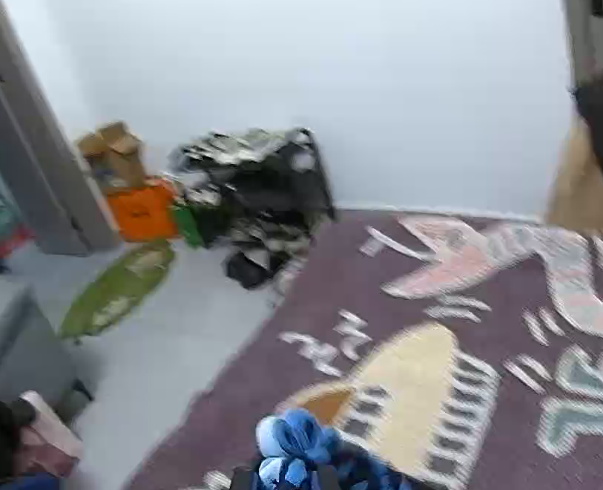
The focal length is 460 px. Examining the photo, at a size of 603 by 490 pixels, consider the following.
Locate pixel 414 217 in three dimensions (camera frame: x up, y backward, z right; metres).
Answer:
(0.031, -0.456, 0.114)

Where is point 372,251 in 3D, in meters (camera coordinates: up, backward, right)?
(-0.005, -0.454, 0.070)

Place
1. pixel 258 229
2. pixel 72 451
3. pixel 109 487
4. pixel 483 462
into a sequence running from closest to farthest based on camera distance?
pixel 483 462
pixel 109 487
pixel 72 451
pixel 258 229

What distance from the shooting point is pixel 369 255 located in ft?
1.483

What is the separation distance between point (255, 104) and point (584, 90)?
153.7cm

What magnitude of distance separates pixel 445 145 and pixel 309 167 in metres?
0.566

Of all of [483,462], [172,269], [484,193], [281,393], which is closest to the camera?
[483,462]

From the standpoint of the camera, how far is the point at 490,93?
4.749 ft

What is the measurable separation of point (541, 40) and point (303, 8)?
83.2 centimetres

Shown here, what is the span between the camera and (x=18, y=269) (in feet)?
9.676

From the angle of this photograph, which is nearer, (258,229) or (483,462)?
(483,462)

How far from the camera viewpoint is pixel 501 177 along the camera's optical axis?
1606 millimetres

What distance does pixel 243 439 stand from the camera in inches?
11.80

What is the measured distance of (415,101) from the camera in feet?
5.258

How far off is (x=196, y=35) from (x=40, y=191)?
4.938ft

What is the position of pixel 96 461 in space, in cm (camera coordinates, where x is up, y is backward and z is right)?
(-66.5, -124.1, -66.6)

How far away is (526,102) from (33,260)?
319.4cm

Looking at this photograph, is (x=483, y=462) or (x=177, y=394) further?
(x=177, y=394)

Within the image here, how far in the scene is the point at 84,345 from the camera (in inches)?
72.12

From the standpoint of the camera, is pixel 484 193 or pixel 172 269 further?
pixel 172 269

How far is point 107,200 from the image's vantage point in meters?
2.510

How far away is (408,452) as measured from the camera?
26.3 centimetres

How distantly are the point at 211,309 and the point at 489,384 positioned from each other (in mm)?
1580
